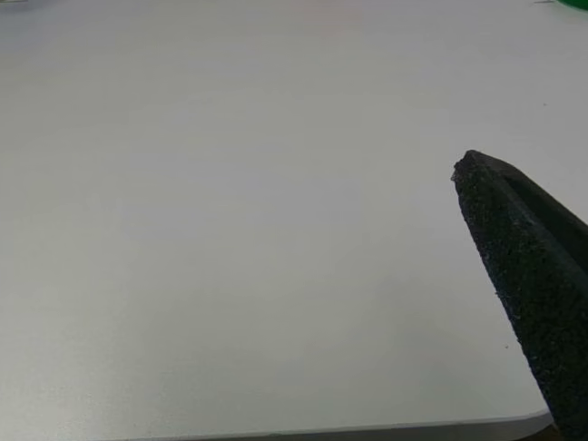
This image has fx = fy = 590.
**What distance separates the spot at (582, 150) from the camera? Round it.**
35 cm

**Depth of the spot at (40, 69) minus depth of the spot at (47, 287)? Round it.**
13 cm

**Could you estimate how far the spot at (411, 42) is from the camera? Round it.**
44 cm

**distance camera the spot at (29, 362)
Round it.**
23 cm

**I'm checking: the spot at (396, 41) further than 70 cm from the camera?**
No

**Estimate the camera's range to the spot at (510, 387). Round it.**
24 cm

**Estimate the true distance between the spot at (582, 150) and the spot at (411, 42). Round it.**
14 cm

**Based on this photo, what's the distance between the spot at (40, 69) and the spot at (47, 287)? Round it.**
21 cm

